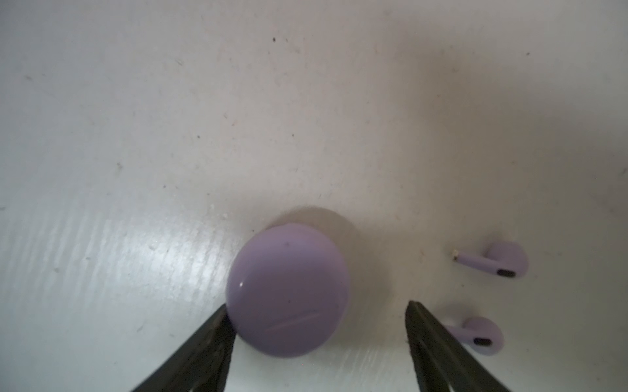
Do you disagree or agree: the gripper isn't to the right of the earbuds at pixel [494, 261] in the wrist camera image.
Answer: agree
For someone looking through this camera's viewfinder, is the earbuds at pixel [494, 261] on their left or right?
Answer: right
